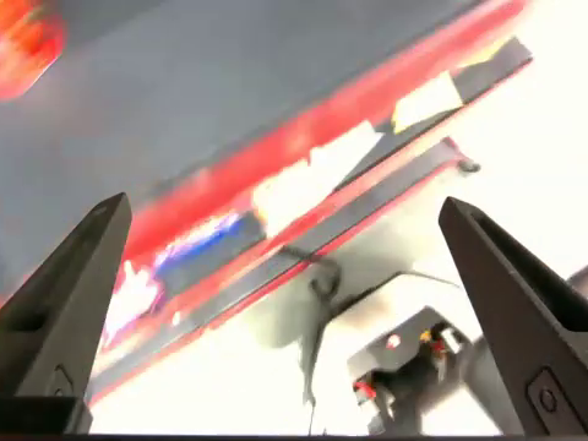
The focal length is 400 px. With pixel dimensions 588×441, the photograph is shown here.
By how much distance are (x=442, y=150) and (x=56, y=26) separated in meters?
1.128

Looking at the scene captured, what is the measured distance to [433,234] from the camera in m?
1.292

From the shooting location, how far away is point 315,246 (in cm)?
114.5

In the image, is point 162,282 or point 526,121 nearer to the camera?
point 162,282

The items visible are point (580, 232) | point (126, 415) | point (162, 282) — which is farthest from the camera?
point (580, 232)

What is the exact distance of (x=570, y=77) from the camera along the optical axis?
143.2 cm

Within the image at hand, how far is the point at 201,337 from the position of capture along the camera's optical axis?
1083 millimetres

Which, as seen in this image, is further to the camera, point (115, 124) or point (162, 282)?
point (162, 282)

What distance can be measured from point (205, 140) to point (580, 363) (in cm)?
25.3

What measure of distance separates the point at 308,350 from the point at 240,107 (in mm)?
981

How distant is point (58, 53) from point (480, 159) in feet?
4.357

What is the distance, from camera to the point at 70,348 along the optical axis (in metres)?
0.079

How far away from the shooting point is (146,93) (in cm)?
29.5

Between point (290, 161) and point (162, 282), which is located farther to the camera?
point (162, 282)

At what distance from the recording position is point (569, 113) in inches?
56.00

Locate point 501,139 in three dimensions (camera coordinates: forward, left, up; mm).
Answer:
(1389, -680, 267)

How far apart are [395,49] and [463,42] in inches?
2.78

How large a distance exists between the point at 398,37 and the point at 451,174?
1.104m

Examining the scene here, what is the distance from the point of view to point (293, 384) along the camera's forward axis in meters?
1.138

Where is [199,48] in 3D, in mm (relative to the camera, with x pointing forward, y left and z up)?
(308, 74, 134)

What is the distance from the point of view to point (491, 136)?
1384mm

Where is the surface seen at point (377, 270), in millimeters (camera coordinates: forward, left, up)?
(1246, -252, -153)

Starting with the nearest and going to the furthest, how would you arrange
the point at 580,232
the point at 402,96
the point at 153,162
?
the point at 153,162 < the point at 402,96 < the point at 580,232
